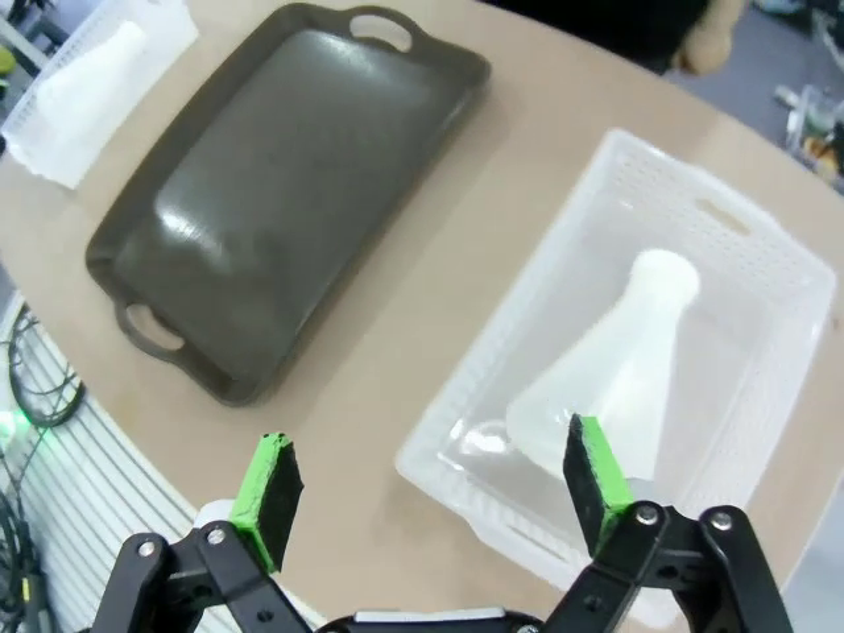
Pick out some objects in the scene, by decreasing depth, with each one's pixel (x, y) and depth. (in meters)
white plastic flask: [77, 96]; 0.438 m
white plastic basket: [56, 152]; 0.424 m
dark brown serving tray: [214, 259]; 0.422 m
white plastic basket: [745, 348]; 0.335 m
white plastic flask: [619, 373]; 0.285 m

